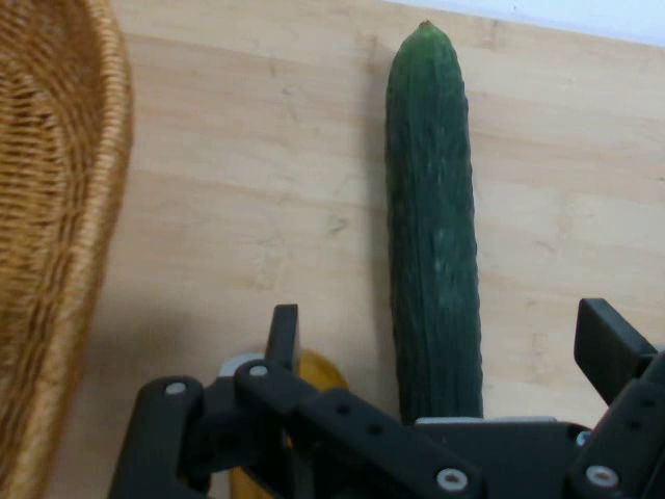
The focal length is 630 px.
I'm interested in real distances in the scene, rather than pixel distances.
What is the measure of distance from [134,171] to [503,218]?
0.601 feet

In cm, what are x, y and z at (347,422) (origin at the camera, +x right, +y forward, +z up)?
(0.3, 11.0, -3.1)

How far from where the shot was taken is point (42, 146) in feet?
0.970

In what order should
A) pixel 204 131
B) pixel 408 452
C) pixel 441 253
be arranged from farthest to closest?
pixel 204 131 > pixel 441 253 > pixel 408 452

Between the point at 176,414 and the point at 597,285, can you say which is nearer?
the point at 176,414

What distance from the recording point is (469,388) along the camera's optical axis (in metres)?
0.254

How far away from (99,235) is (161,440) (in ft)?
0.393

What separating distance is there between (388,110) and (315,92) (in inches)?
1.91

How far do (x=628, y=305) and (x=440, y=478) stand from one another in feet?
0.798

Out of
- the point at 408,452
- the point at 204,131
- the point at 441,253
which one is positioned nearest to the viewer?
the point at 408,452

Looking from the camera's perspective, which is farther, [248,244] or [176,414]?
[248,244]

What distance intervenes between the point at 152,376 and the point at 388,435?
19.3 cm

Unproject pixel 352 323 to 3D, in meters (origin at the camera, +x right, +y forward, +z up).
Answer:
(0.009, 0.291, -0.035)

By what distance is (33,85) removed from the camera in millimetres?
301

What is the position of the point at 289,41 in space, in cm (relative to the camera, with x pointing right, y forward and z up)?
(-2.4, 34.1, 11.2)

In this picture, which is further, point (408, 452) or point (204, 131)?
point (204, 131)

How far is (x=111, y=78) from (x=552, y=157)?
216mm

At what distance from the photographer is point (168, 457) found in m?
0.106

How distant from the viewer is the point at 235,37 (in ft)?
1.113

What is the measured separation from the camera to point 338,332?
0.289 metres

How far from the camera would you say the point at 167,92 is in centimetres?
32.5

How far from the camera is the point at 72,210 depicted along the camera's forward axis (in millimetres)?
284

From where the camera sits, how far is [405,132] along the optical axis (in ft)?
0.939
